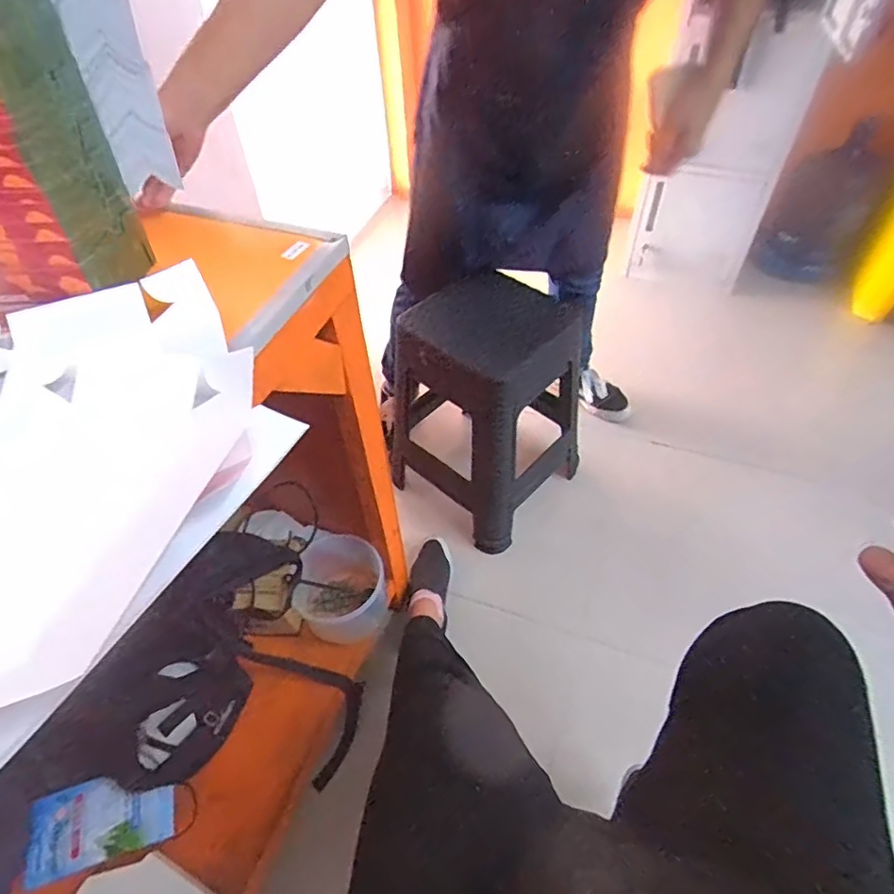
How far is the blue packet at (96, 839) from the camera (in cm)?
84.7
